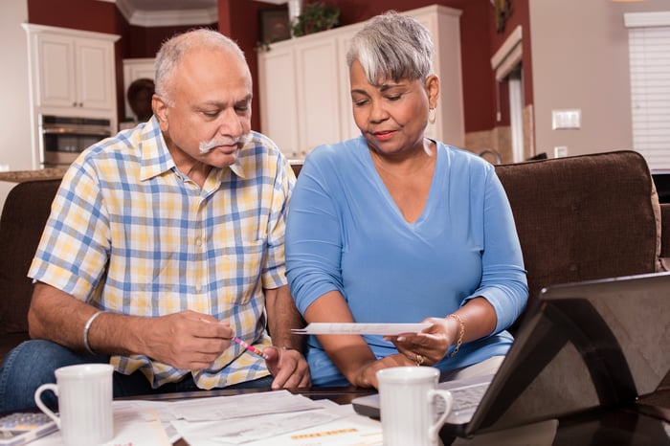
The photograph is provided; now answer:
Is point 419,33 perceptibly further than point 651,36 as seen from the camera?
No

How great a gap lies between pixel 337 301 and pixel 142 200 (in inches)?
18.6

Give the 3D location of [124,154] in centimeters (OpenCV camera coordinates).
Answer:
(-44, -14, 163)

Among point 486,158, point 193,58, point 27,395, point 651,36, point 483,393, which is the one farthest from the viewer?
point 486,158

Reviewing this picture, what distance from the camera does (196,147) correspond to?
5.19 ft

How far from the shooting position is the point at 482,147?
23.2 ft

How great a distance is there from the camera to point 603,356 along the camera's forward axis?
985 millimetres

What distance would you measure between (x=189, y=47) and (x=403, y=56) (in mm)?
440

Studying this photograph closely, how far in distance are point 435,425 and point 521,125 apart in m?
5.98

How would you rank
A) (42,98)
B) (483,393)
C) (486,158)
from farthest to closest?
(42,98) > (486,158) > (483,393)

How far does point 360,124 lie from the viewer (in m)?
1.55

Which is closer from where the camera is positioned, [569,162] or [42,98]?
[569,162]

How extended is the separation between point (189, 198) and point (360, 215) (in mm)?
374

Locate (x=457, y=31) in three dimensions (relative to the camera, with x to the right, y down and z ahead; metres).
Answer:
(1.12, -1.75, 7.07)

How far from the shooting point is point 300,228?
5.03 ft

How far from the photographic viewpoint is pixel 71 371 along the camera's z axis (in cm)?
94

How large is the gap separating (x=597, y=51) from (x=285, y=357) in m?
4.16

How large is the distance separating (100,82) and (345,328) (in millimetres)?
8313

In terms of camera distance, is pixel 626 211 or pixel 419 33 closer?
pixel 419 33

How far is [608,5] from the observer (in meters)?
4.95

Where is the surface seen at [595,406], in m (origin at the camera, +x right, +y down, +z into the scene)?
(0.36, 0.25, 1.07)

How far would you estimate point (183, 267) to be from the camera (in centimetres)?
163

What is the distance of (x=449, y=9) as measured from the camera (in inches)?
272
